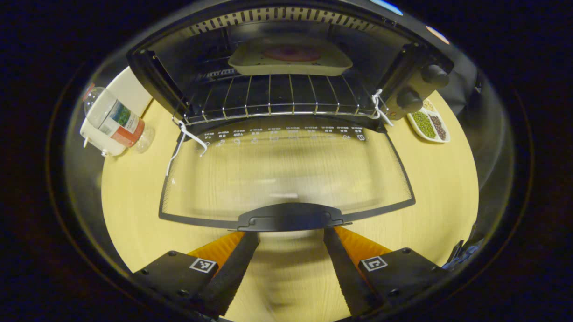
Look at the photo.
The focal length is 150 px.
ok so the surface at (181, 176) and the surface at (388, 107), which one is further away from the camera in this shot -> surface at (181, 176)
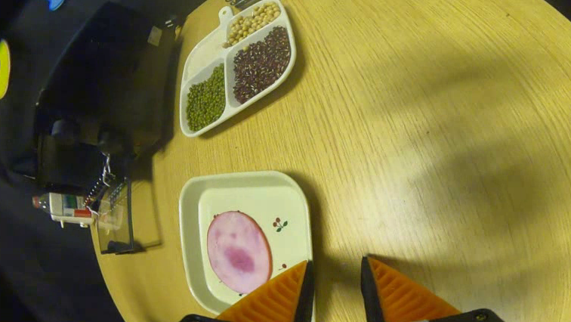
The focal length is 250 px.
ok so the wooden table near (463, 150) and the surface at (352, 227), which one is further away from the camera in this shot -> surface at (352, 227)
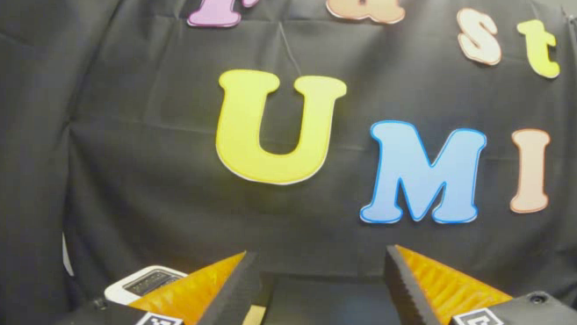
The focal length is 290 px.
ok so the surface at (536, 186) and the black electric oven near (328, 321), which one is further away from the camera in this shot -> surface at (536, 186)
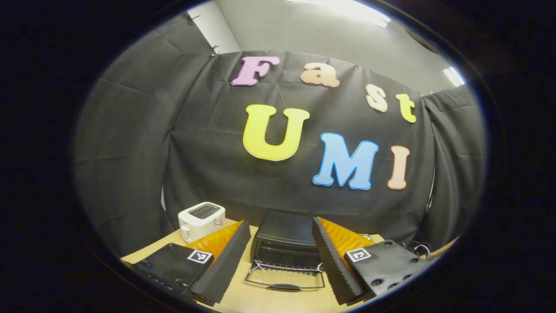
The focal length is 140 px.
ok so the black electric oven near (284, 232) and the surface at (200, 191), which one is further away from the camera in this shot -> surface at (200, 191)
